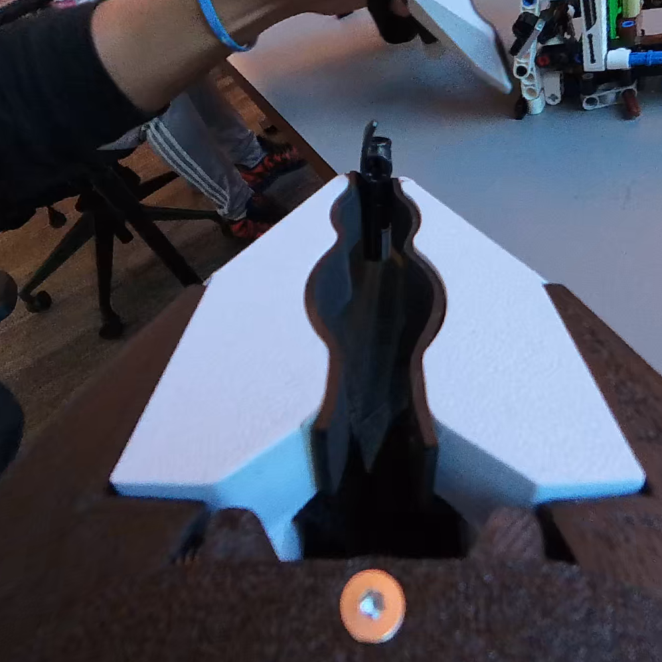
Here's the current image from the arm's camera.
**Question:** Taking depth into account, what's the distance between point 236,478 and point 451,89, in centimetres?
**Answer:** approx. 27.2 cm

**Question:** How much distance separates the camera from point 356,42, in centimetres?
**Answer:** approx. 36.8 cm

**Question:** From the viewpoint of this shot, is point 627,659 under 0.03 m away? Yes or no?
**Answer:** no

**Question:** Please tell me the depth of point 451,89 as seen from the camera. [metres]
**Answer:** approx. 0.279 m

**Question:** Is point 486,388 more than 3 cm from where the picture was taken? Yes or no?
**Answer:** yes

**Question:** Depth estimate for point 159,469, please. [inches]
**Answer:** approx. 2.8 in

